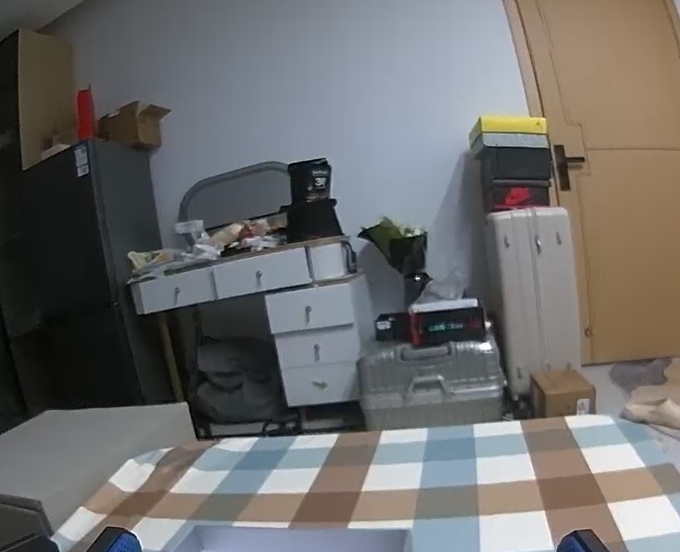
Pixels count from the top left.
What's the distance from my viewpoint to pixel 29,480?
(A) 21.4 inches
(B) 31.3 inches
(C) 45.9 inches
A

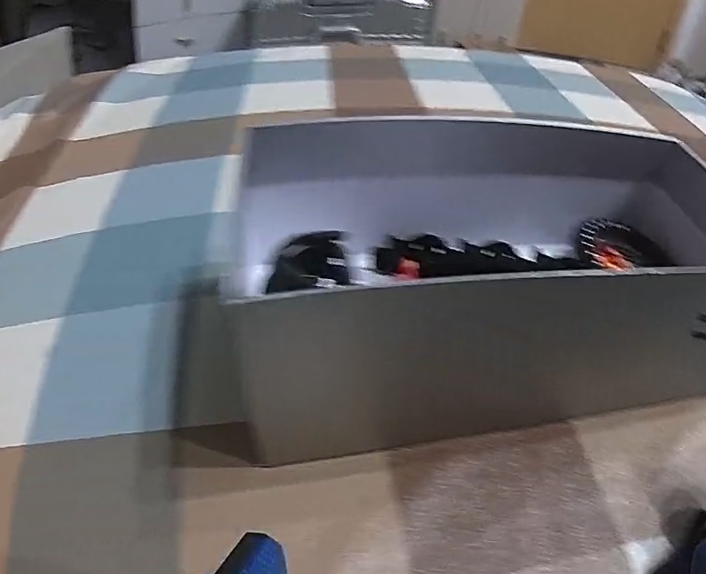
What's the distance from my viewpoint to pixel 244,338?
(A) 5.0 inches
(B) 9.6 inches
A

